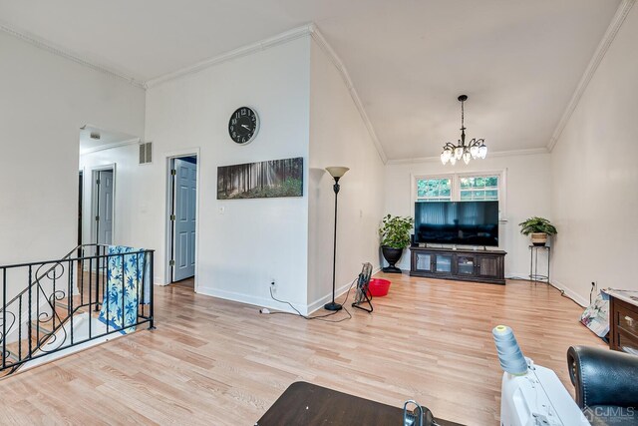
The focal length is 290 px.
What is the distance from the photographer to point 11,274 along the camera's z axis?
3338mm

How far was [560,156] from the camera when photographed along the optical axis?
4.88m

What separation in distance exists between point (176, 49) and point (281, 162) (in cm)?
214

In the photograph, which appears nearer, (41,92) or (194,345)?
(194,345)

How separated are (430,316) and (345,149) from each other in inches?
101

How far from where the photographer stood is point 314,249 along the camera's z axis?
345cm

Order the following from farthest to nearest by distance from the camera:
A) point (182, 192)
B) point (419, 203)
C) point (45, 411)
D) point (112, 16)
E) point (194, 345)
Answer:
1. point (419, 203)
2. point (182, 192)
3. point (112, 16)
4. point (194, 345)
5. point (45, 411)

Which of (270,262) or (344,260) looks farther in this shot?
(344,260)

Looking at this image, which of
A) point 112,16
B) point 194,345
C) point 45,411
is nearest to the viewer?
point 45,411

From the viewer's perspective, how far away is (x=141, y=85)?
471 centimetres

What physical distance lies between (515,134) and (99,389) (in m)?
6.53

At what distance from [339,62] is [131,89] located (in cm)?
336

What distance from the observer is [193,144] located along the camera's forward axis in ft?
13.8

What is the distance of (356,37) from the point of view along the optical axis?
3.49 m

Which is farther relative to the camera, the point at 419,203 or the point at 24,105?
the point at 419,203

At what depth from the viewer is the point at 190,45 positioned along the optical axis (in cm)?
371

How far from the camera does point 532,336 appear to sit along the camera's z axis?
2.79 meters

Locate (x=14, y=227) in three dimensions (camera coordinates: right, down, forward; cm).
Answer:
(-362, 18, 340)

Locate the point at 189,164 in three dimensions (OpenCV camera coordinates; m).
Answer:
(-2.22, -0.84, 4.92)

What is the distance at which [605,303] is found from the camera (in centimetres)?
290

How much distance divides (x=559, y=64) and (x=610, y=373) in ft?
13.0

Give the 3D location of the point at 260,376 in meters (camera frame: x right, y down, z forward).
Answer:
(-0.42, 1.18, 2.06)

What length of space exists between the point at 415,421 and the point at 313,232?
2.66 m
